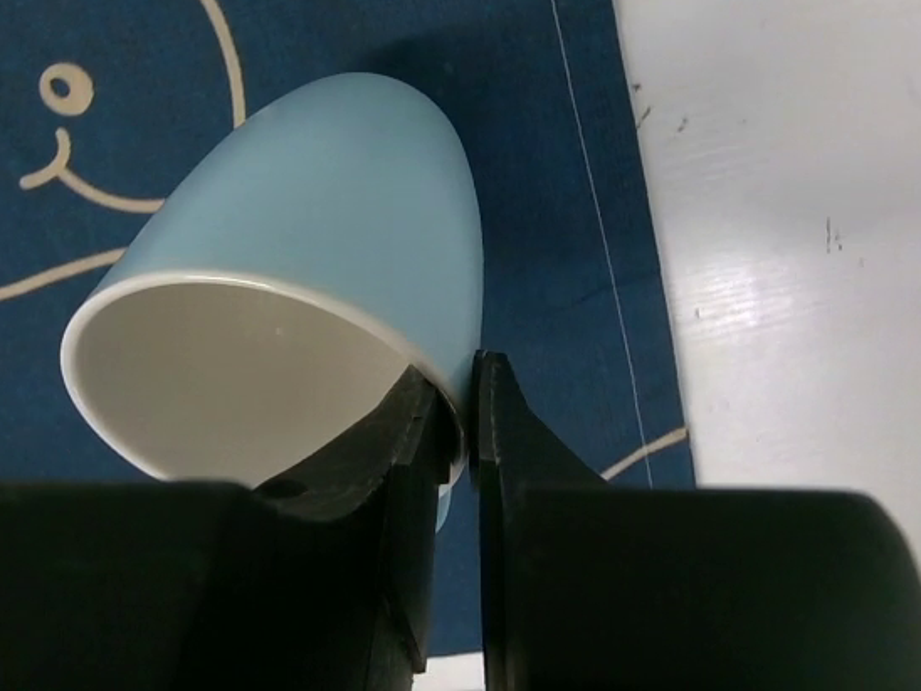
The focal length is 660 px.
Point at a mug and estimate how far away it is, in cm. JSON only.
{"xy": [308, 269], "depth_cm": 11.5}
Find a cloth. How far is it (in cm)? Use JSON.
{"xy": [121, 22], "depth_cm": 22.7}
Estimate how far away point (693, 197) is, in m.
0.25
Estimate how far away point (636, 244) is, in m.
0.25
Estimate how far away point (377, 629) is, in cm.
6.3
